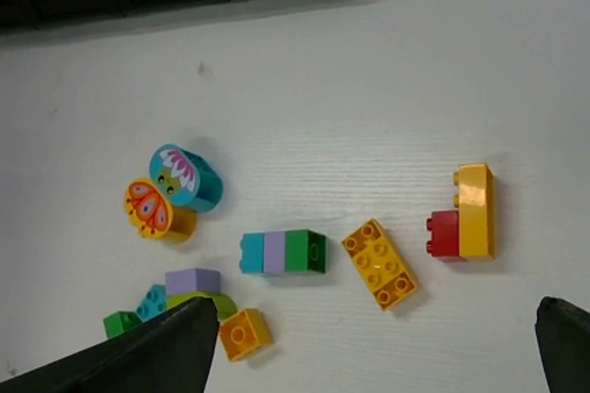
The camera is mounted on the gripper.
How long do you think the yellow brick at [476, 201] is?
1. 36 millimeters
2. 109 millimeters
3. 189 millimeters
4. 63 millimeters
4
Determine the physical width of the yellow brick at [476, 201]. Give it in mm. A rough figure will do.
23 millimeters
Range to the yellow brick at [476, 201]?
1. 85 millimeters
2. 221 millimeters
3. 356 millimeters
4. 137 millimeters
3
